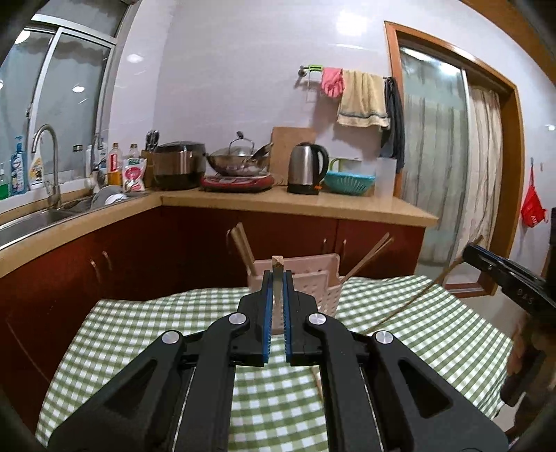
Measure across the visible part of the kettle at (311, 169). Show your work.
True size: about 17.2 cm
Endpoints: (288, 165), (326, 172)
Size in the image = sqrt((326 - 288)^2 + (172 - 165)^2) = 39 px
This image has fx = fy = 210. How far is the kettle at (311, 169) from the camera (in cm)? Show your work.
Depth = focal length * true size / size in the image = 210 * 17.2 / 39 = 92.6 cm
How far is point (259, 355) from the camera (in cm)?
6.3
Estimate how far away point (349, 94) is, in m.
1.00
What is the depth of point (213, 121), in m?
1.24
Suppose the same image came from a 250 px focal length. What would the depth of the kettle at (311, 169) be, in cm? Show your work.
Depth = focal length * true size / size in the image = 250 * 17.2 / 39 = 110.3 cm
